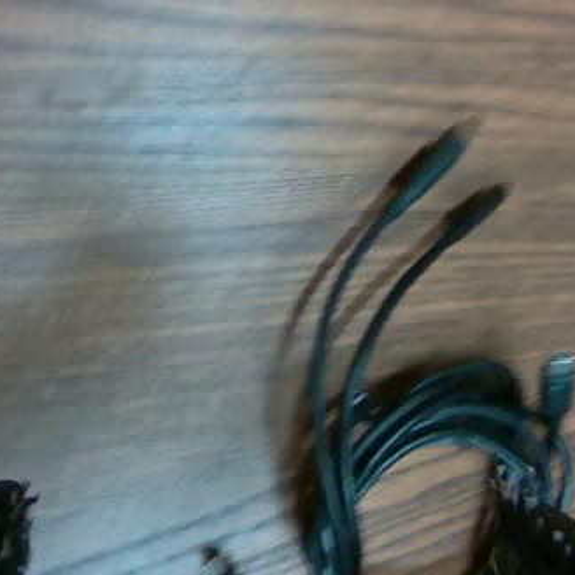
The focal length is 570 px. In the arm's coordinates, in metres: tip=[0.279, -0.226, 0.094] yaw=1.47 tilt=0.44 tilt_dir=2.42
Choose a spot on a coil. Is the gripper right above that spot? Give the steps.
Coil: at (421, 437)
Where the gripper would land: (188, 382)
Gap right in the image ≈ 0.077 m
Gap up in the image ≈ -0.017 m
Image right, in the arm's axes = (cos(yaw), sin(yaw)) = (cos(1.47), sin(1.47)) = (0.101, 0.995)
Image up, in the arm's axes = (-sin(yaw), cos(yaw)) = (-0.995, 0.101)
Move = gap right · image right + gap up · image up = 0.077 · (0.101, 0.995) + (-0.017) · (-0.995, 0.101) = (0.025, 0.075) m
New position = tip + move = (0.279, -0.226) + (0.025, 0.075) = (0.304, -0.151) m
Distance to move = √(0.025² + 0.075²) = 0.079 m
Lined up (within 0.02 m)? 0.079 ≥ 0.02, so no
